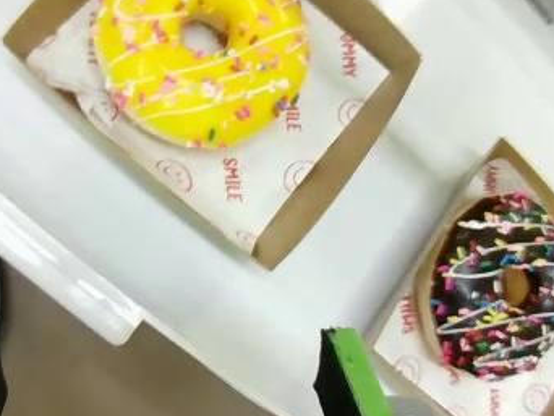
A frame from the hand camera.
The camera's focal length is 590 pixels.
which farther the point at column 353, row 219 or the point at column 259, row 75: The point at column 353, row 219
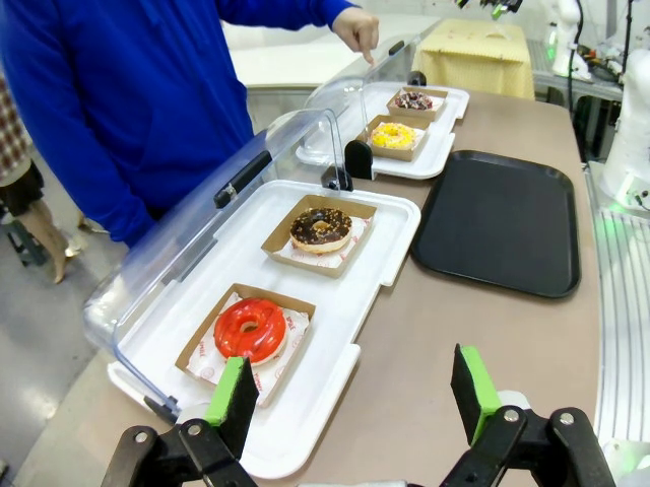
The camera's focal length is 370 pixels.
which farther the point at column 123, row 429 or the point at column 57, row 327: The point at column 57, row 327
